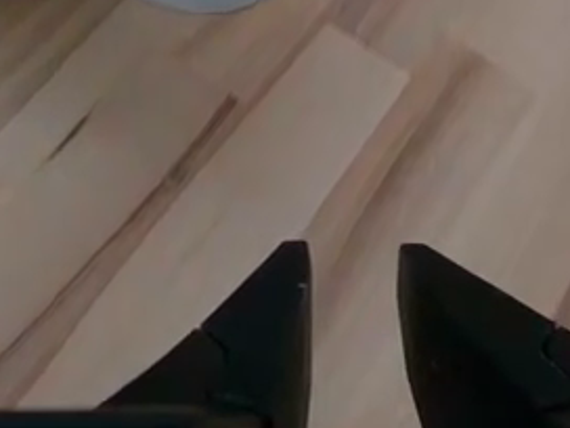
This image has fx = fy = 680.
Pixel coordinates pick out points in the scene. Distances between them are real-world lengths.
**Question:** I want to know how far the spot at pixel <378, 248> is from the spot at pixel <457, 131>. Roughly is fine.
**Answer:** ~0.06 meters

**Question:** From this vantage point, how far off is the spot at pixel <457, 131>? Roughly is fine.
**Answer:** ~0.27 meters

**Question:** How far does the camera sit from the spot at pixel <244, 122>? Roughly is fine.
**Answer:** ~0.26 meters

**Question:** What's the depth to the spot at pixel <210, 30>? Roughly is fine.
**Answer:** ~0.27 meters

**Question:** Camera distance of the spot at pixel <378, 248>? Roughly is fine.
**Answer:** ~0.25 meters

**Question:** What's the range from the camera to the spot at pixel <367, 236>? Roughly is fine.
**Answer:** ~0.25 meters

